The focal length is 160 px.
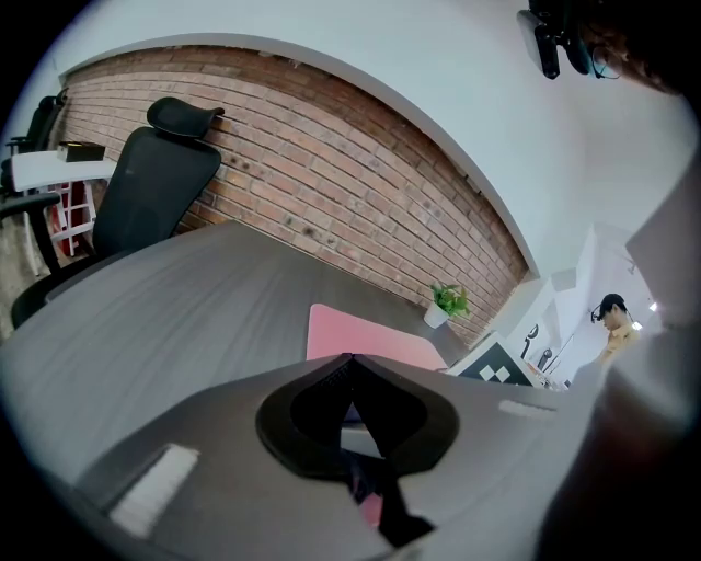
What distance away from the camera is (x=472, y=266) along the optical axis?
84.9 centimetres

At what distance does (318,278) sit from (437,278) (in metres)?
0.650

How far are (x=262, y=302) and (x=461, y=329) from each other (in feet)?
4.227

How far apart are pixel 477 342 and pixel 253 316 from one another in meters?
1.592

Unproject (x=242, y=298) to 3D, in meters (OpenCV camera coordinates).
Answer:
(-0.210, 0.045, 0.278)

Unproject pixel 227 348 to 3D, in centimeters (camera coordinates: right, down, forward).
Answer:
(-17.3, 10.1, 18.3)

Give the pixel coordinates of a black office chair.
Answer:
(152, 185)

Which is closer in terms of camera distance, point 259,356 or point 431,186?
point 259,356

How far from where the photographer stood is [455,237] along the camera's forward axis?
0.755m

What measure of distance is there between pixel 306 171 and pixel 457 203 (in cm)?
69.5

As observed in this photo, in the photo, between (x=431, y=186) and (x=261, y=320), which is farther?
(x=431, y=186)

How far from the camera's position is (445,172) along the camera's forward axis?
617 mm

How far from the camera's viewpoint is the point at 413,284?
2.707 ft

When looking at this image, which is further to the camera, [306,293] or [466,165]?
[466,165]

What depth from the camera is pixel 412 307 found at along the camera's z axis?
0.807 meters

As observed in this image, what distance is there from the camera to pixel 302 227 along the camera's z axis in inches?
24.94

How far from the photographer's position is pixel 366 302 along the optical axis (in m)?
0.563

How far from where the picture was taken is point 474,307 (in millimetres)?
994
